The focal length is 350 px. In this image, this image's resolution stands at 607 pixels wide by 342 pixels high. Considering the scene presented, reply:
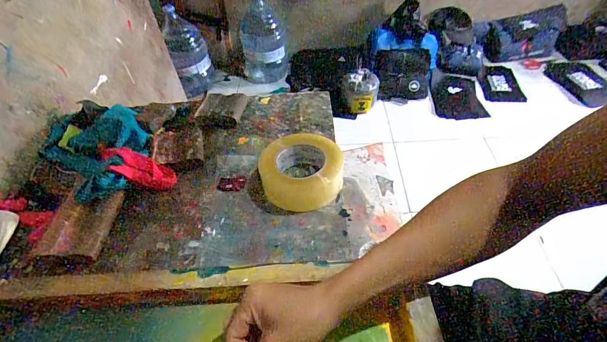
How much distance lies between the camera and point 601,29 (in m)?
1.73

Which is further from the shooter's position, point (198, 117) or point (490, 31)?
point (490, 31)

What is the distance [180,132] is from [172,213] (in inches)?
6.99

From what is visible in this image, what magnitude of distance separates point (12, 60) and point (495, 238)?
812mm

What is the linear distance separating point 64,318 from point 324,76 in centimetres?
186.0

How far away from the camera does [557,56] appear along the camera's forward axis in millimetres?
1765

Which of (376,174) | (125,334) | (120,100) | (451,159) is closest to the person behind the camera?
(125,334)

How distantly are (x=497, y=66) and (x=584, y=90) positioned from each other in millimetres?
400

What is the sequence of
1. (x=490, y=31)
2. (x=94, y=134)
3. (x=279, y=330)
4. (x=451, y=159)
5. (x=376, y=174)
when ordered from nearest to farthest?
(x=279, y=330) → (x=376, y=174) → (x=94, y=134) → (x=451, y=159) → (x=490, y=31)

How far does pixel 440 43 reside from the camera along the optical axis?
1.74 metres

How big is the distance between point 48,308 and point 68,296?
2.5cm

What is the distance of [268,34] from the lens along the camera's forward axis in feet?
5.76

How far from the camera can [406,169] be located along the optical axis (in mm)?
1563

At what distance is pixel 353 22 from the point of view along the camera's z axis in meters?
1.92

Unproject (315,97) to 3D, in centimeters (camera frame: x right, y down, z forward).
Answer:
(2.6, -15.6, 74.7)

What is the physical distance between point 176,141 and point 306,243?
0.32 m

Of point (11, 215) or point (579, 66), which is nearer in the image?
point (11, 215)

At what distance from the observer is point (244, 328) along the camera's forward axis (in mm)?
346

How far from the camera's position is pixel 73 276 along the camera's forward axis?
1.444ft

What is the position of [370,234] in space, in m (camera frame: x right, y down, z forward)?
(0.095, 0.090, 0.497)

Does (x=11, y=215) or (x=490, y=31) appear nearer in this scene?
(x=11, y=215)

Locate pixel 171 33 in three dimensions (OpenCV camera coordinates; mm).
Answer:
(-643, -668, 1698)

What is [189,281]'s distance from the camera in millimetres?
428
